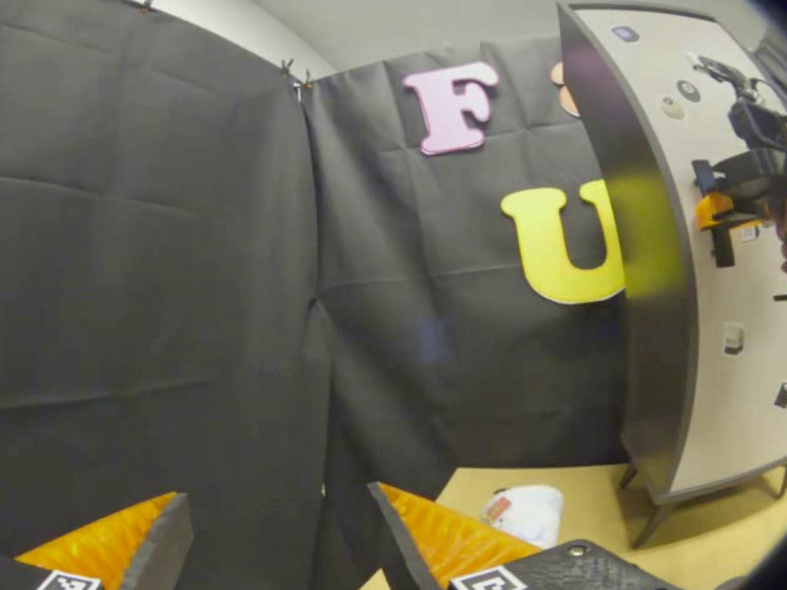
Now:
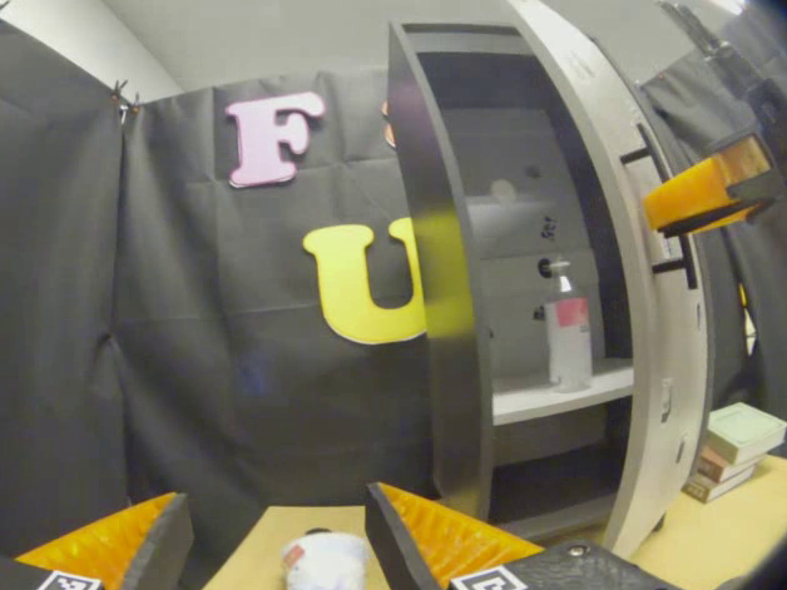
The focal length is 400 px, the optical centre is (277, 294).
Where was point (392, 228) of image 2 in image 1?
[583, 191]
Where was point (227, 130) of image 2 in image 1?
[409, 101]
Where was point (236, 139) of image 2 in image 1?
[419, 109]
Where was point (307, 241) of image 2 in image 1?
[505, 204]
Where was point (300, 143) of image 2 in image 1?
[482, 111]
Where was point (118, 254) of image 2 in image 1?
[320, 223]
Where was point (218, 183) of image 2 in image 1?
[410, 151]
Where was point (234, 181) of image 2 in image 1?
[425, 148]
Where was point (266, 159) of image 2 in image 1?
[452, 127]
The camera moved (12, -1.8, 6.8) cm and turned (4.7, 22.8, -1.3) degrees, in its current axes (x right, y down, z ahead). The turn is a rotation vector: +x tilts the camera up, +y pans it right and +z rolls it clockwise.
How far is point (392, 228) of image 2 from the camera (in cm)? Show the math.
Same point in image 1: (583, 191)
Lens distortion: too large to triangulate
Estimated depth ≈ 97.2 cm
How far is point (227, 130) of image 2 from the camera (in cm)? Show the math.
Same point in image 1: (409, 101)
Lens distortion: too large to triangulate
Estimated depth ≈ 114.2 cm
